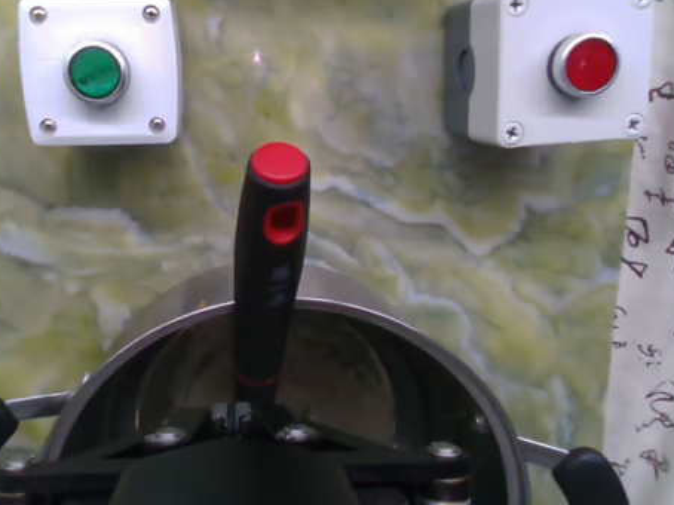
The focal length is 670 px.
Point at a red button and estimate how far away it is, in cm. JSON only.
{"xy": [590, 58], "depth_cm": 30.7}
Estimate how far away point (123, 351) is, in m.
0.298
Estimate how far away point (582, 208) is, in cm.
42.2
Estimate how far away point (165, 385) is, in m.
0.419
